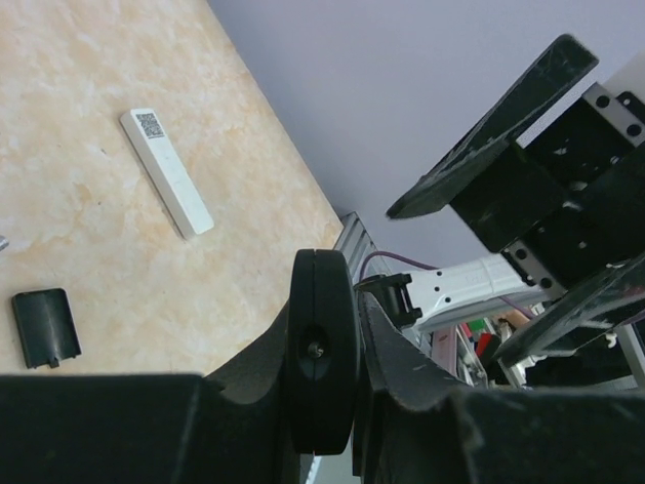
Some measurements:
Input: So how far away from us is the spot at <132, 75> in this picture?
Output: 52.0 centimeters or so.
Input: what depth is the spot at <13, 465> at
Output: It's roughly 3.0 centimeters from the lens.
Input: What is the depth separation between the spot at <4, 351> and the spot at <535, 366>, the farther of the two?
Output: About 106.9 centimeters.
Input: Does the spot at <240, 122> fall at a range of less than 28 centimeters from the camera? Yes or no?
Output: No
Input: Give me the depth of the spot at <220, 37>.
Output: Somewhere near 71.7 centimeters.
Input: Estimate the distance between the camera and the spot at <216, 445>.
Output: Looks like 4.4 centimeters.
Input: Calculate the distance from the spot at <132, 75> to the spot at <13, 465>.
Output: ~56.9 centimeters
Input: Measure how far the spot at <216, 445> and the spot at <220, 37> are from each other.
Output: Estimated: 77.4 centimeters.
